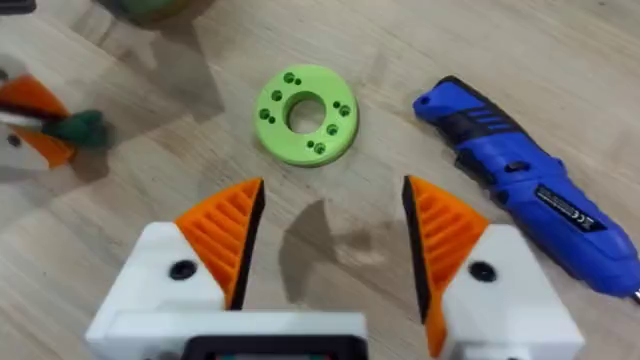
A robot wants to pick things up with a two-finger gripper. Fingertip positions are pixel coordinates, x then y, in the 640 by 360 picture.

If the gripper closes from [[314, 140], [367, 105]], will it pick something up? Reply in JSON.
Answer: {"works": false, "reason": "finger_hits_object"}

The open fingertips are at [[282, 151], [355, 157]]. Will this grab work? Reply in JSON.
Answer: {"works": false, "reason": "finger_hits_object"}

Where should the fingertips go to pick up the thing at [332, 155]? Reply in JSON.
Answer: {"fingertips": [[310, 116], [362, 92]]}

